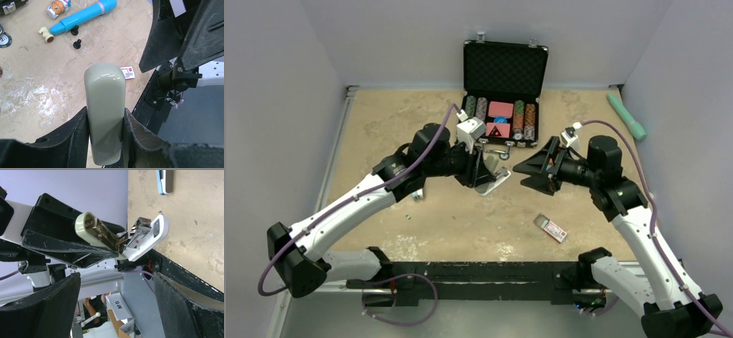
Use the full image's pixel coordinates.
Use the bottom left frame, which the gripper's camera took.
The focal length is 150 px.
Question: Straight-line distance, point (203, 181) to the stapler located at (119, 238)? (in meters) Leave out the unit.
Answer: 0.288

Question: Looking from the camera, how much further away is point (54, 193) than point (187, 222)? (in meters) Leave out the unit.
Answer: 0.288

Question: Looking at this photo, what's the depth of point (120, 286)? (in meters) Leave out the unit.
Answer: 1.030

Question: Q: distance between point (120, 286) and point (70, 309)? (in meters) Leave out the unit.
Answer: 0.934

Question: 0.9 meters: is point (94, 181) farther than that from the camera? Return a boolean.
Answer: false

Question: I need to know: is the stapler located at (119, 238) over 0.4 meters from the camera? Return a boolean.
Answer: false

